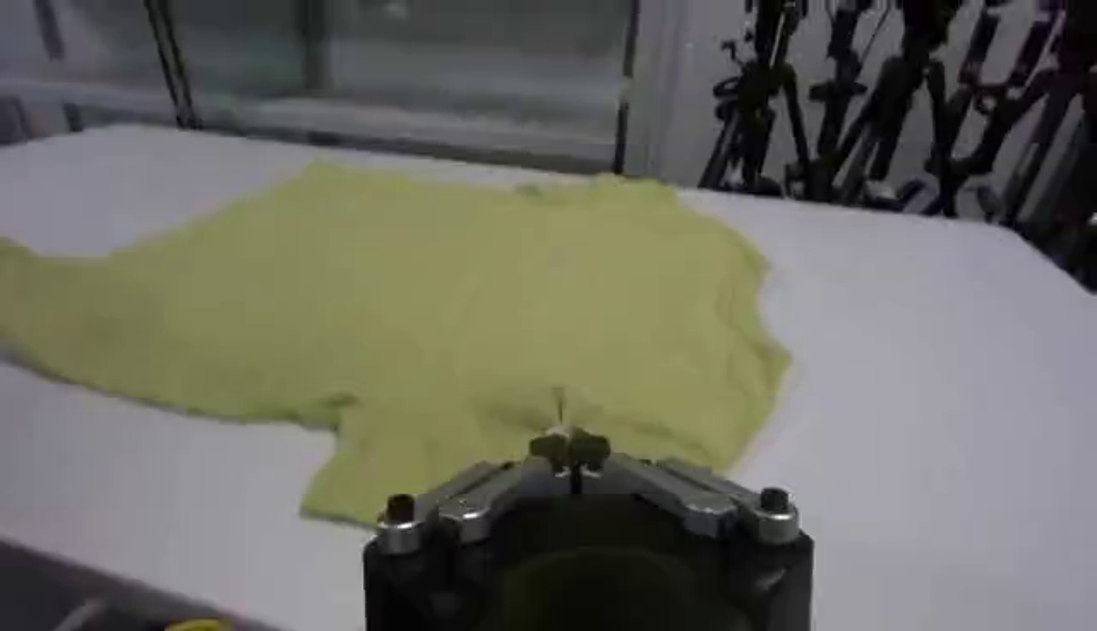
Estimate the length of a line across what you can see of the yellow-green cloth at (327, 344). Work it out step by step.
True span ≈ 47.8 cm
Opposite edges: (78, 383), (761, 278)
Span in pixels = √((761 - 78)² + (383 - 278)²) = 691 px
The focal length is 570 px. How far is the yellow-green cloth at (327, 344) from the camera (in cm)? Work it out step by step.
Distance from the camera = focal length · true span / span in pixels = 570 · 47.8 / 691 = 39.4 cm
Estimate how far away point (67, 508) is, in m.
0.251
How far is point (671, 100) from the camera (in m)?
1.493
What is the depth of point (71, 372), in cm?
33.1
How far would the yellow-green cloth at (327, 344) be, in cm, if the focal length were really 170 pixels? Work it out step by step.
Distance from the camera = focal length · true span / span in pixels = 170 · 47.8 / 691 = 11.8 cm
